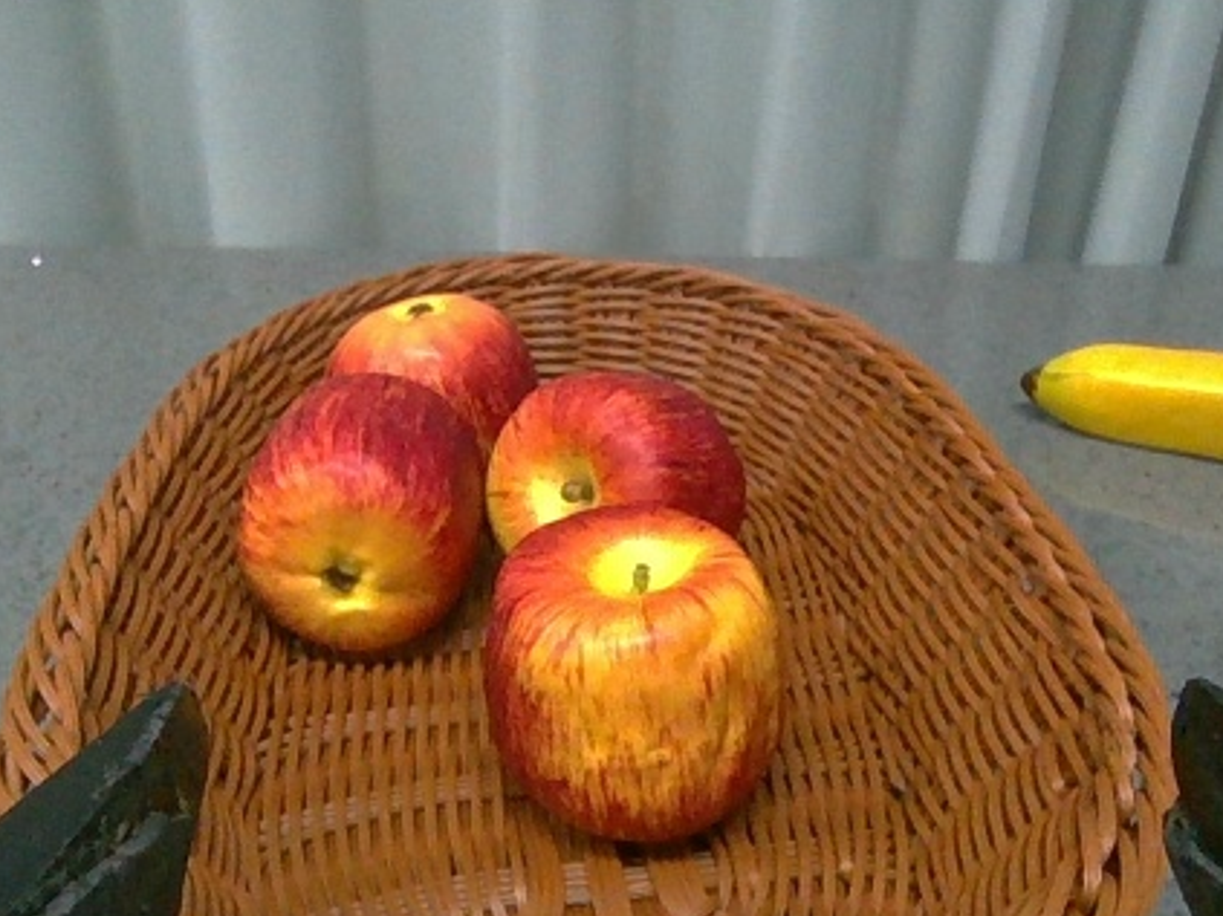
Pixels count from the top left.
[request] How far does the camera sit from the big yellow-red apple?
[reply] 23.7 centimeters
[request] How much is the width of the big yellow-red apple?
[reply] 6.3 centimeters
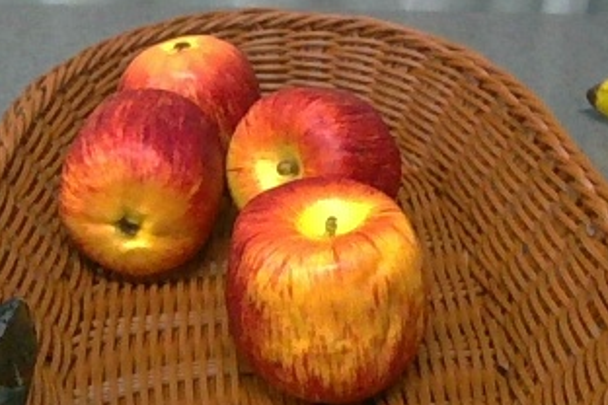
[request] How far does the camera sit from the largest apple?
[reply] 23.8 centimeters
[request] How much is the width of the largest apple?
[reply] 6.4 centimeters
